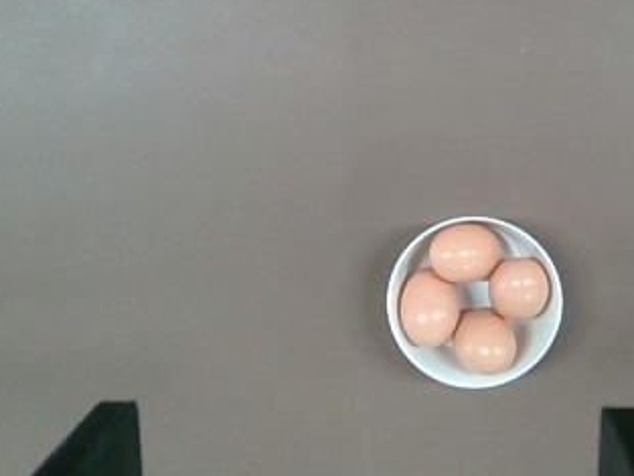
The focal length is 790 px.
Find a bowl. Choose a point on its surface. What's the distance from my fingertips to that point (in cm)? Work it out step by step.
Where the fingertips would meet: pixel (376, 424), depth ≈ 16.4 cm
Bowl: pixel (438, 363), depth ≈ 54.7 cm
Forward = object depth − fingertip depth = 54.7 − 16.4 = 38.3 cm
Right of the fingertips ≈ 1.8 cm
Down from the fingertips ≈ 9.7 cm
Total distance = √(forward² + right² + down²) = √(38.3² + 1.8² + 9.7²) = 39.6 cm
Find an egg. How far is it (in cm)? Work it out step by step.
Location: (466, 248)
Opposite edges: (430, 253), (499, 253)
Apparent span = 499 − 430 = 69 px
Physical span ≈ 4.7 cm
Distance from the camera = focal length × physical span / apparent span = 790 × 4.7 / 69 = 53.8 cm
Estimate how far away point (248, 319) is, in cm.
58.6
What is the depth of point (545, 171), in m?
0.572
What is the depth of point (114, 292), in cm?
58.7
